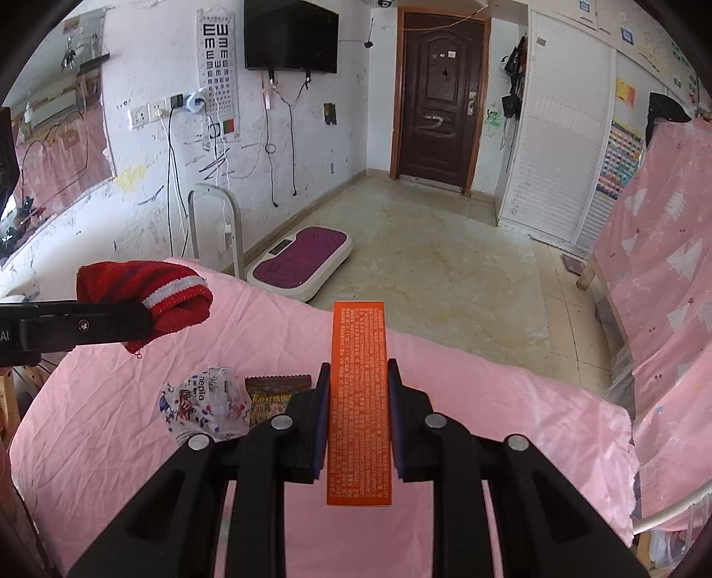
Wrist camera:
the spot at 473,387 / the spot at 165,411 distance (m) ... 0.218
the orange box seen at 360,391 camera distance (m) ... 0.104
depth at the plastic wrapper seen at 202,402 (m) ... 0.146
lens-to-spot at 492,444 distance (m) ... 0.069
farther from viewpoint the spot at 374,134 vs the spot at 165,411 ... spot at 374,134
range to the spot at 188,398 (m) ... 0.144
